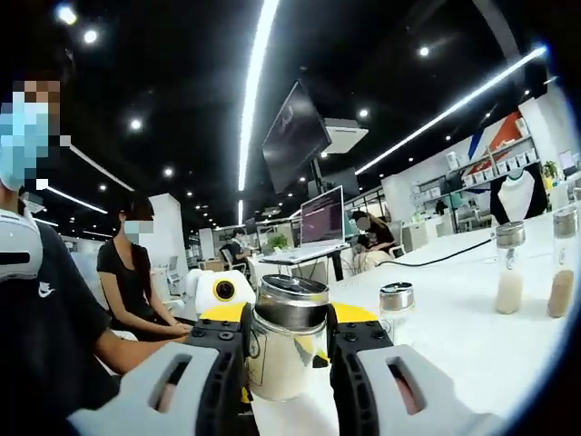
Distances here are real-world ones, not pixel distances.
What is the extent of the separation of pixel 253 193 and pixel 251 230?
159.4 centimetres

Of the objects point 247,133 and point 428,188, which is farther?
point 428,188

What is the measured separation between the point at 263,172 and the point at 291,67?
3.094 m

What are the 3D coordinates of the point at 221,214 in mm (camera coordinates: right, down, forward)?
(-2255, -104, 6106)

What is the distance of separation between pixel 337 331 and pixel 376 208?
6010mm

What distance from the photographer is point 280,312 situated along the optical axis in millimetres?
88

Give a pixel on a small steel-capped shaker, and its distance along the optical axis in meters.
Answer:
(397, 304), 0.176 meters

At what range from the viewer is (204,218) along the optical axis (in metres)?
5.966

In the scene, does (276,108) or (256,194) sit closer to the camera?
(276,108)

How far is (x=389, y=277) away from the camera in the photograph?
1.679ft

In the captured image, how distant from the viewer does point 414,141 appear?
13.040 feet

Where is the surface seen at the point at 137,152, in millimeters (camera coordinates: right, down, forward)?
(-2851, -1239, 2621)

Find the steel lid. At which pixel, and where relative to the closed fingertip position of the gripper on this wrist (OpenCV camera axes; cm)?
(292,302), offset (-0.9, -1.4, -4.0)

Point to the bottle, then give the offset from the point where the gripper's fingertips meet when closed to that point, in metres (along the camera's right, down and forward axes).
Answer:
(283, 359), offset (-0.014, 0.022, -0.043)

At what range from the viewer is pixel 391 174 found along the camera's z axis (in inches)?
203.34

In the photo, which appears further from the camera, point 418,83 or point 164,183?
point 164,183

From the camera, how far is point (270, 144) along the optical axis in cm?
107.8

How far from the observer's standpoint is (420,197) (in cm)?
441.2

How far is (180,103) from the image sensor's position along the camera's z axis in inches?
79.40

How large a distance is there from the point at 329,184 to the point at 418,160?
434.0cm

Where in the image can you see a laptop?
[322, 218]
